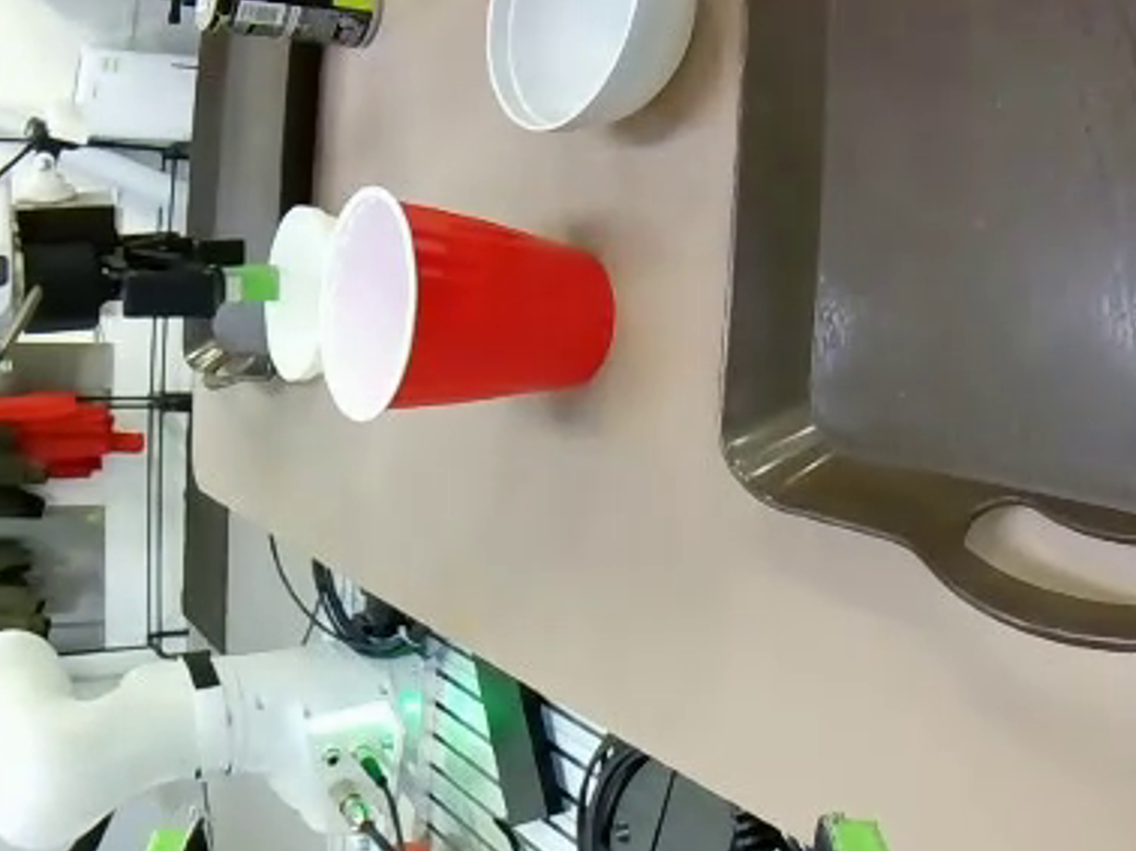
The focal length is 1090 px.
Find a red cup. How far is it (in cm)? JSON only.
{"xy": [455, 308], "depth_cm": 41.6}
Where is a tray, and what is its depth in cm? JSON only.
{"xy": [927, 374], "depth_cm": 32.2}
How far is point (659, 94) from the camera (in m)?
0.435
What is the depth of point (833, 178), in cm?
34.9
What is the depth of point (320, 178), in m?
0.771
